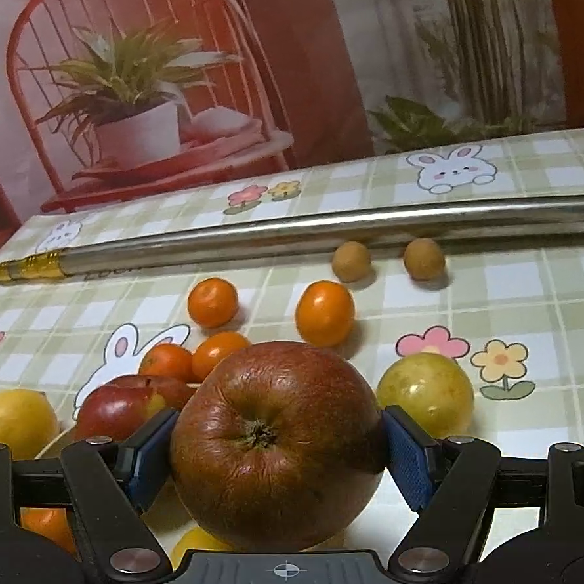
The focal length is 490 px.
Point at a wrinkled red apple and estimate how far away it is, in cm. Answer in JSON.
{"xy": [279, 443], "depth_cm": 11.0}
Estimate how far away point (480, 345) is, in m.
0.259
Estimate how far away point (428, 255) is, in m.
0.301
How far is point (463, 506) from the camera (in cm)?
7.0
